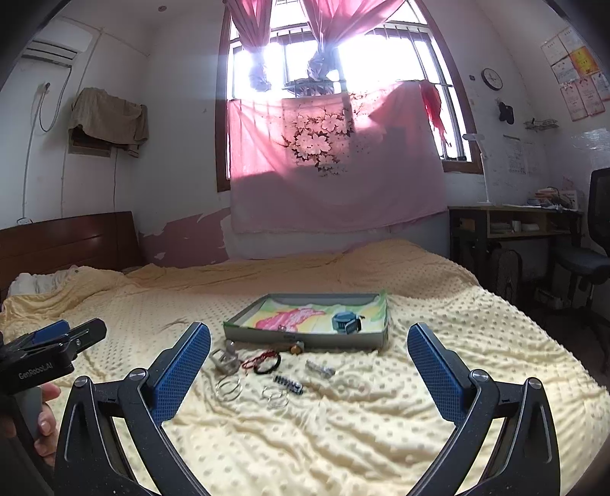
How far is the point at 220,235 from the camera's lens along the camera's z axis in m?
1.510

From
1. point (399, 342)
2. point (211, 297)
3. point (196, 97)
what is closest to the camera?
point (399, 342)

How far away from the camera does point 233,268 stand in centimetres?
136.5

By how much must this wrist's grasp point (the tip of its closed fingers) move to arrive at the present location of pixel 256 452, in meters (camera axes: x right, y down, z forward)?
(-0.058, 0.179, 0.059)

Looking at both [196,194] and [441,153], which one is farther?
[196,194]

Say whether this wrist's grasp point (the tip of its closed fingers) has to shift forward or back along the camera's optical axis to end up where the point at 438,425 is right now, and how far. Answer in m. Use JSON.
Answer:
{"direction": "forward", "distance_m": 0.057}

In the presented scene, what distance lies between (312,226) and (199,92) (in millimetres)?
1386

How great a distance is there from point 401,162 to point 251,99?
109.1cm

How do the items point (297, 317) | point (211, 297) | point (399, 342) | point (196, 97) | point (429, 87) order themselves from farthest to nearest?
point (196, 97), point (429, 87), point (211, 297), point (297, 317), point (399, 342)

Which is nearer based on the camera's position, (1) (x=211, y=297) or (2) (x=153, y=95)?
(1) (x=211, y=297)

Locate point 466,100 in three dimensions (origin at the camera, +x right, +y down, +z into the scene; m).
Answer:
(1.101, -1.081, 1.060)

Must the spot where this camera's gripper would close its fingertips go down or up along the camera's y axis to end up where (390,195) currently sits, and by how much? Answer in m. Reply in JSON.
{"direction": "up", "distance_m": 0.393}

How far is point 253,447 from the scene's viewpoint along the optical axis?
0.644 ft

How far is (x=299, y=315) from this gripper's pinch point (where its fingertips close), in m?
0.489

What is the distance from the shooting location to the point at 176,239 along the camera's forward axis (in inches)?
61.94

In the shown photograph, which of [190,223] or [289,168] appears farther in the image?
[190,223]

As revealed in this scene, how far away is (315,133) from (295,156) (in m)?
0.194

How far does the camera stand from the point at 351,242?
1.367m

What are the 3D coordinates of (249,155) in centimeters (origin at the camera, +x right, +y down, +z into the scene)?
(-36.8, -65.4, 138.2)

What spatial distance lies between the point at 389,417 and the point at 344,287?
0.717 metres

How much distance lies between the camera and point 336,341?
411mm

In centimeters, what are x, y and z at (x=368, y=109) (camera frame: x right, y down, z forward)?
(37.8, -91.6, 121.2)

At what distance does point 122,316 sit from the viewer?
594 mm

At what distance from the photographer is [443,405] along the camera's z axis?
62 millimetres

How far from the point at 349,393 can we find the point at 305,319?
0.963ft

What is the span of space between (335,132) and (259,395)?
1.391m

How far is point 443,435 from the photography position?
0.170m
